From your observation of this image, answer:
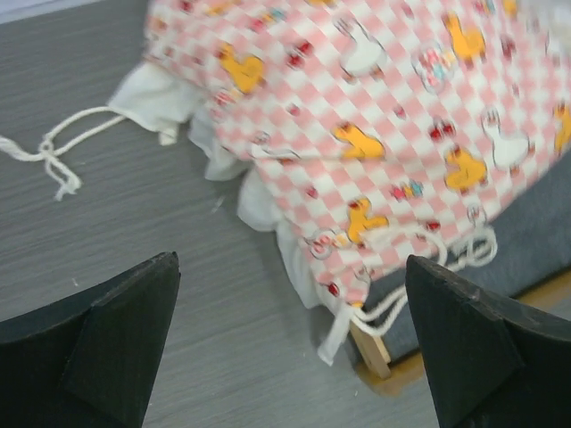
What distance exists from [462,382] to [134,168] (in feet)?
1.488

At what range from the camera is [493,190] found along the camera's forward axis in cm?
31.6

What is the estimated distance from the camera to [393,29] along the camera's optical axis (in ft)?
1.009

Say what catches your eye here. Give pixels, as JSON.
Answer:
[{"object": "loose cord", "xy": [45, 152]}]

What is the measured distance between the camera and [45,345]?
0.236 ft

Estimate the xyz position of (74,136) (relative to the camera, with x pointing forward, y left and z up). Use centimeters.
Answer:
(48.4, 26.2, 9.6)

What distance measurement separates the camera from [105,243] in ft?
1.497

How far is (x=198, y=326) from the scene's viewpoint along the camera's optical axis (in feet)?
1.432

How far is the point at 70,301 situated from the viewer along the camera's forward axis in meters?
0.099

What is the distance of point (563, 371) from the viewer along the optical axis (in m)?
0.060

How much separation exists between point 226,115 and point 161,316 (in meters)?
0.247

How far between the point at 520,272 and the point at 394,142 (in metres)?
0.245

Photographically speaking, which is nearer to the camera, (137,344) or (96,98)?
(137,344)

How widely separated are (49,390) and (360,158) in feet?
0.872

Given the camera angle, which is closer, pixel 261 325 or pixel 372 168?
pixel 372 168

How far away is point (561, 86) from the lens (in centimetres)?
31.1

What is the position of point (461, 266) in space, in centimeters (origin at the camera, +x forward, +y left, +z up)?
(40.6, -18.9, -5.6)

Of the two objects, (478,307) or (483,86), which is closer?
(478,307)
